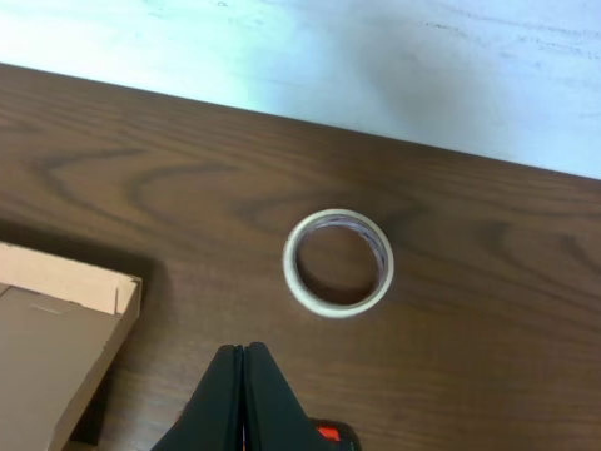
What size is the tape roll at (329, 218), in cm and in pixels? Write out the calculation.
True size ≈ 9.9 cm
Opposite edges: (283, 263), (393, 263)
Apparent size = 393 − 283 = 110 px
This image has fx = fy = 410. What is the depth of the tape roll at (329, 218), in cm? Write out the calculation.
Depth = focal length × true size / apparent size = 410 × 9.9 / 110 = 36.9 cm
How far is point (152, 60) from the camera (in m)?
0.390
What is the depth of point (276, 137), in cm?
40.4
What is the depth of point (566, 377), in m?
0.341
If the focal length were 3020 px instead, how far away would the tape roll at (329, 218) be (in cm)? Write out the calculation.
Depth = focal length × true size / apparent size = 3020 × 9.9 / 110 = 271.8 cm
